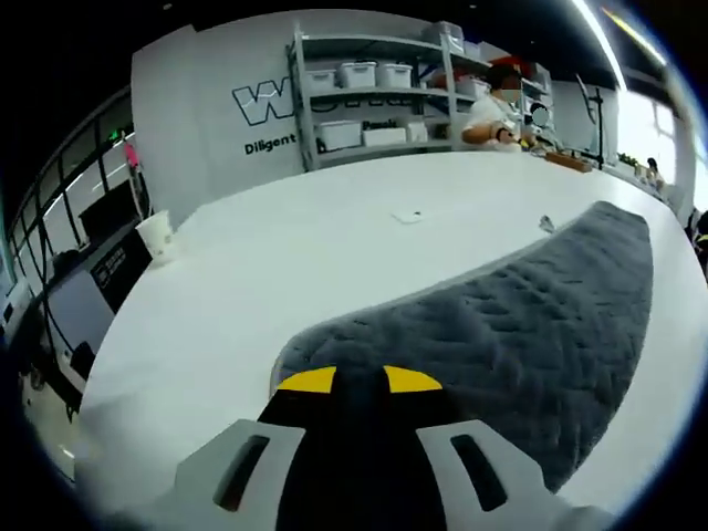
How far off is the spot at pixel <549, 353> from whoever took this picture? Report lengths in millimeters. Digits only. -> 99
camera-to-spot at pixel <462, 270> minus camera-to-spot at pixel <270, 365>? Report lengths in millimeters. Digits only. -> 63
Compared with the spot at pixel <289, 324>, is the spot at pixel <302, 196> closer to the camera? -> No
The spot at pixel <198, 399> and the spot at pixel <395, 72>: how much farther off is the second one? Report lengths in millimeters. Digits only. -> 1456
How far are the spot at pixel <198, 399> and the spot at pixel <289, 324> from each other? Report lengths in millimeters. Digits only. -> 95
